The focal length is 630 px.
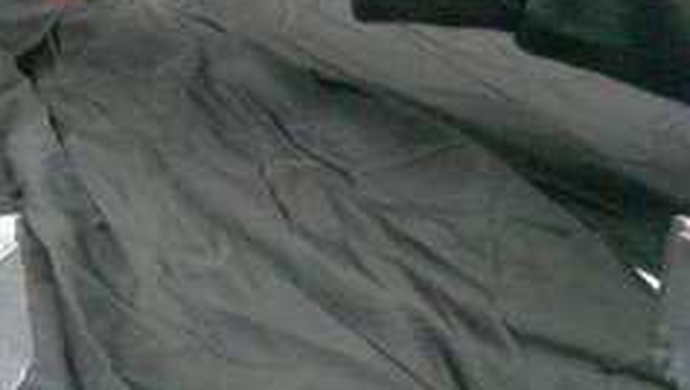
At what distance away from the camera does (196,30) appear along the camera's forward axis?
298mm

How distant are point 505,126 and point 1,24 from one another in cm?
23.0

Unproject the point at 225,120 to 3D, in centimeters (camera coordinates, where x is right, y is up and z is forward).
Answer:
(-4.9, 3.0, 25.2)

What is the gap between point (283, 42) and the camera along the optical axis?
307mm

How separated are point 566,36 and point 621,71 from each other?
0.022 meters

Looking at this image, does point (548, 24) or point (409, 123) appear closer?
point (548, 24)

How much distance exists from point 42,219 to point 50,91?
7.4cm

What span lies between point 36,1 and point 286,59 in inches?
5.00

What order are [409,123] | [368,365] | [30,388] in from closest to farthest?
[30,388]
[368,365]
[409,123]

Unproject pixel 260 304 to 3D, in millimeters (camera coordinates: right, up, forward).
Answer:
(-26, -33, 191)

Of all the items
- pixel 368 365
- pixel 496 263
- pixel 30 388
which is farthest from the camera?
pixel 496 263

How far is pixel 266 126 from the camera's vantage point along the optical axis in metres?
0.255

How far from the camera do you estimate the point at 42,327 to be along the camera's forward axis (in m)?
0.167

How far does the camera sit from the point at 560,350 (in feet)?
0.651

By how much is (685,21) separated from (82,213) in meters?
0.189

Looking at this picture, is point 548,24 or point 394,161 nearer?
point 548,24

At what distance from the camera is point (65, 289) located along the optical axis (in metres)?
0.174

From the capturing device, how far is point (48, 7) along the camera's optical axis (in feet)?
0.954

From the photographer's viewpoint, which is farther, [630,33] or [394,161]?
[394,161]

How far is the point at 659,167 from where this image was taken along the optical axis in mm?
284

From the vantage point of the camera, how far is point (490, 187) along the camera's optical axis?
0.245 meters

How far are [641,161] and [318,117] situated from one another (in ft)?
0.465

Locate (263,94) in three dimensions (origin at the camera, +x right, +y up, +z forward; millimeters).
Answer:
(-35, 43, 270)
